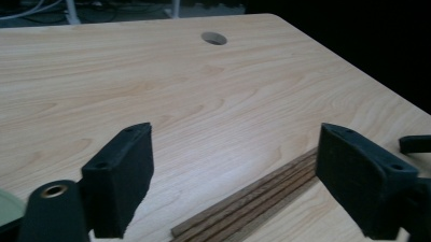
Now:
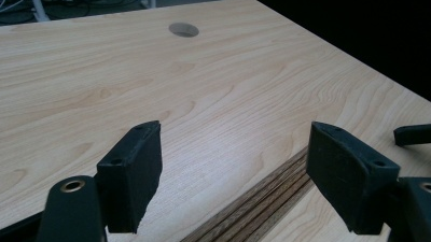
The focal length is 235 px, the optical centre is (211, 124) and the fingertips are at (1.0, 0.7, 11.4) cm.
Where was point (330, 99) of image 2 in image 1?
[342, 108]
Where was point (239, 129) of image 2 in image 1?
[261, 126]
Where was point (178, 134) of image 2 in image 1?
[209, 125]
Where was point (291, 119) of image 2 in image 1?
[306, 122]
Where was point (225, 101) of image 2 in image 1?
[250, 101]
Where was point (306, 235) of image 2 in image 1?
[316, 214]
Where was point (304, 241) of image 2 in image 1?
[313, 219]
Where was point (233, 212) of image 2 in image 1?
[243, 196]
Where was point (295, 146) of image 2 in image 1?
[309, 144]
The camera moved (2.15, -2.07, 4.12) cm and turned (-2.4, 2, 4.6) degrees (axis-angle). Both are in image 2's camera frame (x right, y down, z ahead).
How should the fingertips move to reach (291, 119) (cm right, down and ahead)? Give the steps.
Same point in image 1: (306, 122)
Lens distortion: small
With the camera's turn undone = (306, 122) rotated by (2.4, -2, -4.6) degrees = (296, 105)
Disparity in y = 105 - 119 = -14 px
Pixels from centre = 105 - 124 = -19 px
Depth = (focal length × move down - pixels from centre × move ahead) / disparity = (235 × (-2.07) - (-19) × 4.12) / (-14) = (-486.45 - (-78.28)) / (-14) = -408.17 / (-14) = 29.2 cm
Right of the camera ≈ 10.0 cm
Down from the camera ≈ -0.5 cm
Offset = (right, down, depth) - fingertips = (10.0, -0.5, 29.2) - (1.0, 0.7, 11.4) = (9.0, -1.2, 17.8) cm
Would closing now pinch that exact spot? no
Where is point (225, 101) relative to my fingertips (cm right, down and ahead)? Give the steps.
Same point in image 1: (250, 101)
Lens distortion: small
With the camera's turn undone = (250, 101) rotated by (2.4, -2, -4.6) degrees = (239, 88)
Disparity in x = 239 - 225 = 14 px
Pixels from centre = 239 - 211 = 28 px
Depth = (focal length × move right - pixels from centre × move ahead) / disparity = (235 × 2.15 - 28 × 4.12) / 14 = (505.25 - 115.36) / 14 = 389.89 / 14 = 27.8 cm
Right of the camera = (x - centre x) × depth / focal length = (225 - 211) × 27.8 / 235 = 1.7 cm
Down from the camera = (y - centre y) × depth / focal length = (101 - 124) × 27.8 / 235 = -2.7 cm
Offset = (right, down, depth) - fingertips = (1.7, -2.7, 27.8) - (1.0, 0.7, 11.4) = (0.7, -3.4, 16.4) cm
Would closing now pinch that exact spot? no
